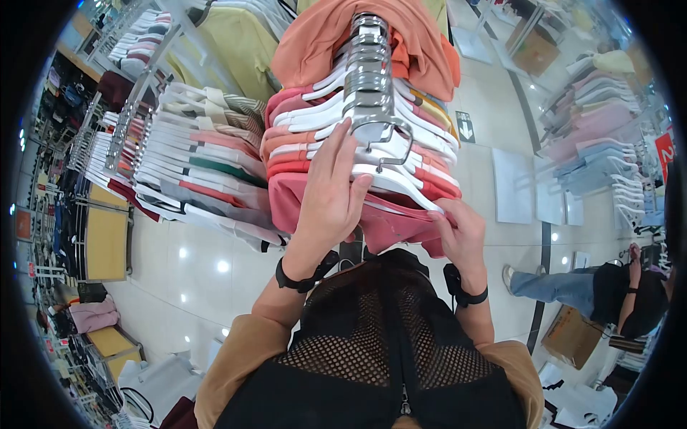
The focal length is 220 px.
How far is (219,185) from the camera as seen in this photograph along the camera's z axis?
1.361 ft

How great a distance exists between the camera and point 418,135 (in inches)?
13.93

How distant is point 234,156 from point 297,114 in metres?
0.176

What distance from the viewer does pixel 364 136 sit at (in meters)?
0.188

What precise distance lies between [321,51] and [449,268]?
456 mm

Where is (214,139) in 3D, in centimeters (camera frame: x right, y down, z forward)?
(-29.9, -16.1, 41.5)

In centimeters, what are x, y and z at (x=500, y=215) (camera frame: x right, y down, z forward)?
(115.6, 3.8, 137.2)

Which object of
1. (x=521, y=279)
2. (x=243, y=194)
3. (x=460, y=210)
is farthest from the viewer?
(x=521, y=279)

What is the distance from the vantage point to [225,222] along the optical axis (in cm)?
42.3

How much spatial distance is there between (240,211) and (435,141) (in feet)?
1.399

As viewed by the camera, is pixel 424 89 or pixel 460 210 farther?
pixel 424 89

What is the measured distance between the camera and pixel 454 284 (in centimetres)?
36.0

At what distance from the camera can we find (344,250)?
53.87 inches

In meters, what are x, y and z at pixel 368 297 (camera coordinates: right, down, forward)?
(0.039, 0.159, 0.382)

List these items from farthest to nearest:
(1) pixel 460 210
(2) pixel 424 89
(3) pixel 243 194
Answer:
(3) pixel 243 194
(2) pixel 424 89
(1) pixel 460 210

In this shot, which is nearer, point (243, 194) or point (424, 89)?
point (424, 89)

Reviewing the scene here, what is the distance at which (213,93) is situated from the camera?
0.395 m

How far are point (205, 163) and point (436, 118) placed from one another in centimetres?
49.1

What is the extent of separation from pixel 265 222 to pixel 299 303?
0.264 meters

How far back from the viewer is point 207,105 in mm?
406

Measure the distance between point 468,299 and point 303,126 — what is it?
426 millimetres

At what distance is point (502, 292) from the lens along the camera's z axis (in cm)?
145.6
